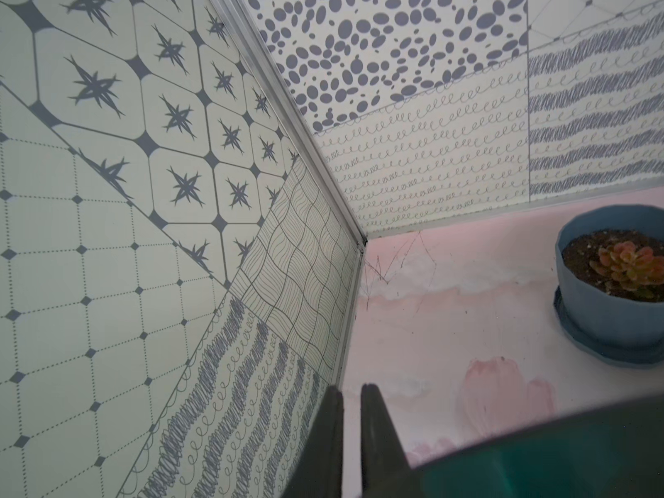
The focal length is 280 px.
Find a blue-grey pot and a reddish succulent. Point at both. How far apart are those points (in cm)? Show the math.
Blue-grey pot: pixel (623, 322), depth ~ 29.9 cm
Reddish succulent: pixel (635, 268), depth ~ 30.9 cm
Offset across the image ~ 5.8 cm
Depth offset = 30.9 - 29.9 = 1.0 cm
Total distance = sqrt(offset across the image**2 + depth offset**2) = sqrt(5.8**2 + 1.0**2) = 5.9 cm
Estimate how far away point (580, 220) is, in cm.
36.2
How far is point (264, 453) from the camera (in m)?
0.38
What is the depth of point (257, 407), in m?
0.38
